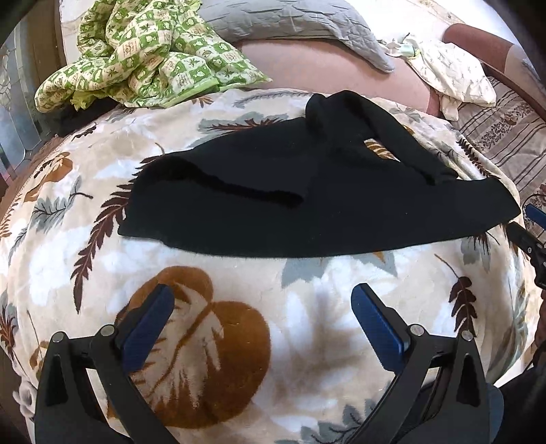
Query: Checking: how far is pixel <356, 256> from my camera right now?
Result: 16.0 centimeters
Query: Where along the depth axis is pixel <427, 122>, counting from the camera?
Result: 41.1 centimeters
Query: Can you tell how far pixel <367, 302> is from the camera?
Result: 9.0 centimeters
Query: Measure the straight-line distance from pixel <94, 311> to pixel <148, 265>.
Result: 6.8 centimeters
